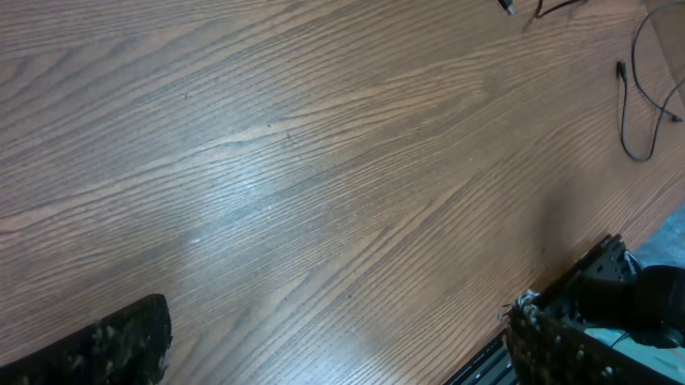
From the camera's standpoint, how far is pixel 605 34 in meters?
0.655

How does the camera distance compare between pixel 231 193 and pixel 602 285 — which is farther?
pixel 602 285

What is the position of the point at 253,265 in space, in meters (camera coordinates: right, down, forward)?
(-0.091, 0.073, 0.348)

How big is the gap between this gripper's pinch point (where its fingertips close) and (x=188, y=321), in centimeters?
27.9

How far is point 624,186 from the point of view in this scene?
62.2cm

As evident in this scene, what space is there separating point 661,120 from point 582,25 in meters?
0.273

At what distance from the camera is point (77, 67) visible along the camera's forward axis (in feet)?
1.011

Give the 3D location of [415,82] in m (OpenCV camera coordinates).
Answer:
(0.095, -0.145, 0.459)

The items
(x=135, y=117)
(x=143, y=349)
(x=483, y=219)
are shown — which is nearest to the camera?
(x=143, y=349)

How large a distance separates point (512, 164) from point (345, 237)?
291mm

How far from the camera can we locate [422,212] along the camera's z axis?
1.438 ft

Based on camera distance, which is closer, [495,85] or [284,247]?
[284,247]

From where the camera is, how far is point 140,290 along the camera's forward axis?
30.7 centimetres

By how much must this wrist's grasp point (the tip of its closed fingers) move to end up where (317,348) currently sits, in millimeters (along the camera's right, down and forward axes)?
(-27, 130, 269)

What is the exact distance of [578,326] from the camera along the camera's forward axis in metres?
0.473

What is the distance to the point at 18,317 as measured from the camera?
273 mm

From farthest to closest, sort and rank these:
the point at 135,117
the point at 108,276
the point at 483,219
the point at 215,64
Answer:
the point at 483,219 > the point at 215,64 > the point at 135,117 > the point at 108,276

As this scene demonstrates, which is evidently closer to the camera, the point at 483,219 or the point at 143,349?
the point at 143,349

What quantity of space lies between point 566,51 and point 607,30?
147 millimetres

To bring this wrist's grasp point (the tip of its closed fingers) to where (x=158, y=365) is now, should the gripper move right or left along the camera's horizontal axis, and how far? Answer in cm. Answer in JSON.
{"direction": "left", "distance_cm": 4.8}

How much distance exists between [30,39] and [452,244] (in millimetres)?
482

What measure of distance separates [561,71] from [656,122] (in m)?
0.286

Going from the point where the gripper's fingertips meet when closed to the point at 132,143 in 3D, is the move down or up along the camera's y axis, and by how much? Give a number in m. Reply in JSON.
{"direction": "up", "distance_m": 0.079}

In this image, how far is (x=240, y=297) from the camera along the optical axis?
1.116 feet

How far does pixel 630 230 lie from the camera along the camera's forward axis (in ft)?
2.010

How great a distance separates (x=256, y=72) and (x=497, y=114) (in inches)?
13.76

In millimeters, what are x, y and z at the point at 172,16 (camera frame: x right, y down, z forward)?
(-171, -177, 346)
